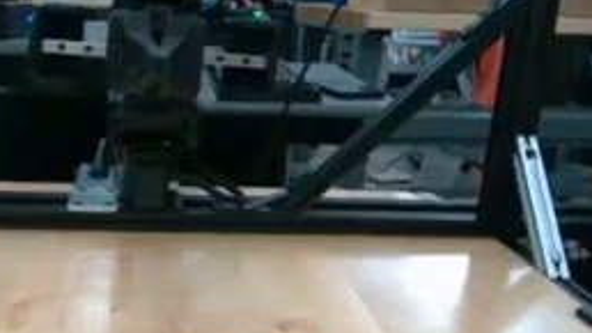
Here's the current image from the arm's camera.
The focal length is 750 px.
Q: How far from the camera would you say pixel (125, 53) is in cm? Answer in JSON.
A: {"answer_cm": 55.2}
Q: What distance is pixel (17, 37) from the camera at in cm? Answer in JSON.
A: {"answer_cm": 106.7}
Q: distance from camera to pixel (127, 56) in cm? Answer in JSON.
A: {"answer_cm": 55.2}
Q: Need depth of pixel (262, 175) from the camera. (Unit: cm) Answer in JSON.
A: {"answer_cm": 102.9}
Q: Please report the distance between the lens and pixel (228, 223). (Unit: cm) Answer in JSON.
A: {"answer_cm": 76.7}
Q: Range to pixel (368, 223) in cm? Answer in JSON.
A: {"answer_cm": 79.2}
